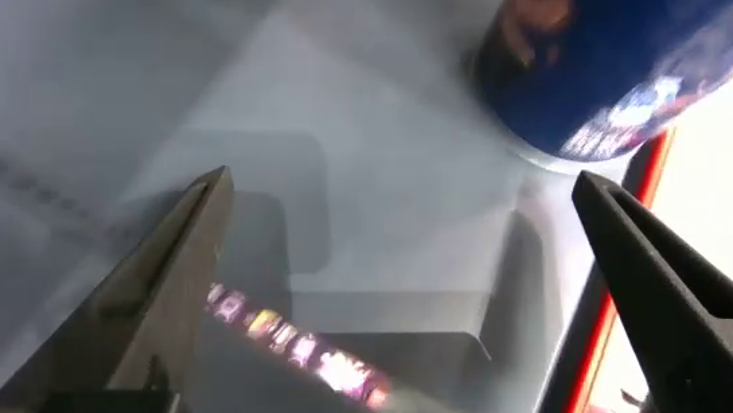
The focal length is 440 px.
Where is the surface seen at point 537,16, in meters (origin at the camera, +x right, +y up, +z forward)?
(0.046, 0.051, 0.118)

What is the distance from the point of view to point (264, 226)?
0.437ft

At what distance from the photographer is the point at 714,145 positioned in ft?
0.519

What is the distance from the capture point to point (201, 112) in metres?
0.145

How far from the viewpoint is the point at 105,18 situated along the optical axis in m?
0.156

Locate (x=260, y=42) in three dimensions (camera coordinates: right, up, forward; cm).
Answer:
(-3.8, 5.8, 15.5)

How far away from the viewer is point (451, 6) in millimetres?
165

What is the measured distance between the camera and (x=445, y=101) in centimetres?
15.1

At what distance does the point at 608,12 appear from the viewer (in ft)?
0.328

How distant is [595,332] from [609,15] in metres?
0.090

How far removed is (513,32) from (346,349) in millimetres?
104

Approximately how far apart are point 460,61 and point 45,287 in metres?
0.148

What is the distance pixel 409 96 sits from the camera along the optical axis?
0.151 metres

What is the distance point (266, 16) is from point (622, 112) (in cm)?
12.1

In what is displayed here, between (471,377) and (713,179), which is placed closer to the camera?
(471,377)

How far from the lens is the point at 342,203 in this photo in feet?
0.449

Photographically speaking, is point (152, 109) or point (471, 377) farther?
point (152, 109)

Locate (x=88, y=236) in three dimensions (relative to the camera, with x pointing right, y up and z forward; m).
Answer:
(-0.082, -0.009, 0.130)

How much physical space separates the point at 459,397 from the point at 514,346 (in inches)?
0.84

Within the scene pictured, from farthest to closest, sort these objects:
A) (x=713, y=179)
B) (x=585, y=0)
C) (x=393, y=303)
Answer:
1. (x=713, y=179)
2. (x=393, y=303)
3. (x=585, y=0)

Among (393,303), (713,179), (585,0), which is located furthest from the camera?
(713,179)

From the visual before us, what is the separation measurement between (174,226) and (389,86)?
0.282 feet

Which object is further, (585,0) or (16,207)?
(16,207)
